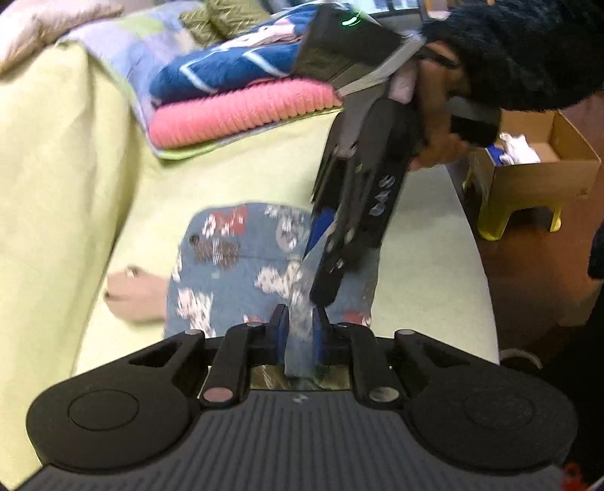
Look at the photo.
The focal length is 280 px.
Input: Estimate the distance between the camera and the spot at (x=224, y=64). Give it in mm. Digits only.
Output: 461
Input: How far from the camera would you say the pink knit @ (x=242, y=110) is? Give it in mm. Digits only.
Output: 492
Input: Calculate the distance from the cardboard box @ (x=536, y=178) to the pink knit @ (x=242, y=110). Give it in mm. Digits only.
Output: 643
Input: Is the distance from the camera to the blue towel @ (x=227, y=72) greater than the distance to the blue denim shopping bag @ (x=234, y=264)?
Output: yes
